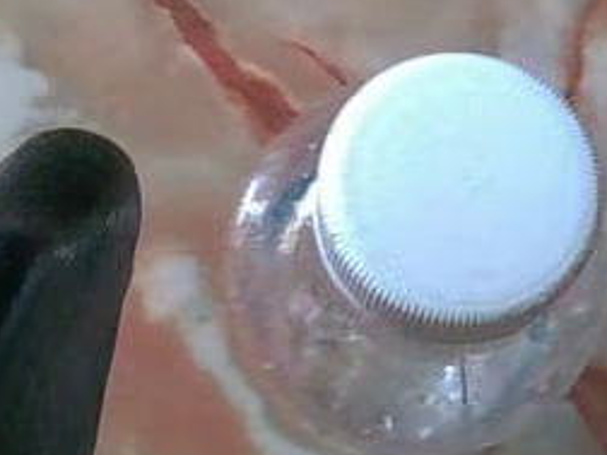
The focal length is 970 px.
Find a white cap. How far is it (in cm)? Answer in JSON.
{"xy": [458, 188], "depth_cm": 9.9}
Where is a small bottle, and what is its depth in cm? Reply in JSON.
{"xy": [417, 268], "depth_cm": 9.6}
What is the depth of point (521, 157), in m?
0.101
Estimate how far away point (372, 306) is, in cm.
9.8
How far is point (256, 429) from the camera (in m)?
0.220
